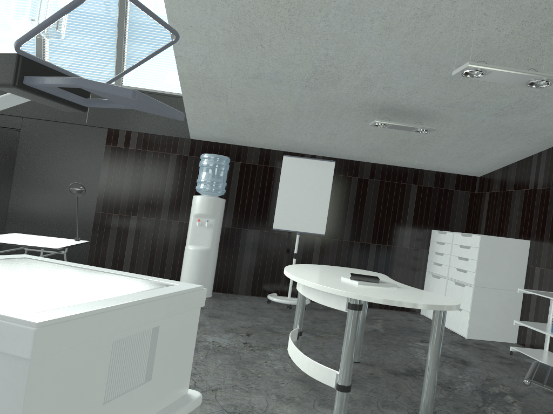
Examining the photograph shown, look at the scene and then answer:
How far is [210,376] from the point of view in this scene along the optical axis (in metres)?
3.20

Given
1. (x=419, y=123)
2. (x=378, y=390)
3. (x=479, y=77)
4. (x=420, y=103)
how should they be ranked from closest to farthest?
(x=479, y=77), (x=378, y=390), (x=420, y=103), (x=419, y=123)

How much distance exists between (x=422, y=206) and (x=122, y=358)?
6199mm

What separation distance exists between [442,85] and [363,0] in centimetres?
136

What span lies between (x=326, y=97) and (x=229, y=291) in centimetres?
304

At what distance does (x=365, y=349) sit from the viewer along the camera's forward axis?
4.38 metres

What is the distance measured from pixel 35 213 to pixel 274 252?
3.11 metres

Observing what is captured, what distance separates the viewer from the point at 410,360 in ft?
13.7

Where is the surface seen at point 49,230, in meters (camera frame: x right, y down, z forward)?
(-2.91, 0.30, 6.15)

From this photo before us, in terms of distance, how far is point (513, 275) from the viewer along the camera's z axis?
17.6 feet

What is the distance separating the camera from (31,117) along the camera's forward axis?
20.1 ft

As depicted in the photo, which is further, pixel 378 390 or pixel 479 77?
pixel 378 390

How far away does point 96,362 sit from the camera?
31.3 inches

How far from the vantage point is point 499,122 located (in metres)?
4.72

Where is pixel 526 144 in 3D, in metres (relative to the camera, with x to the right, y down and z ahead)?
(2.75, -0.69, 5.26)

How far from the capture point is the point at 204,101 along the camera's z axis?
498 cm

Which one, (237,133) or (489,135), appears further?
(237,133)

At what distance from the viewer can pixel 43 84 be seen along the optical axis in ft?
2.96

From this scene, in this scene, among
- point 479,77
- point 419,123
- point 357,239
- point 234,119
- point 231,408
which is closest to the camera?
point 231,408

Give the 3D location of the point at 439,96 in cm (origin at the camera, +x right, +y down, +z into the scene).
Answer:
(146, -99, 429)

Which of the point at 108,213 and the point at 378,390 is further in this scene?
the point at 108,213

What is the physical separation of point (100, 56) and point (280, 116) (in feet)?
14.0

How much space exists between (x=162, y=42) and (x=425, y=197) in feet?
19.8
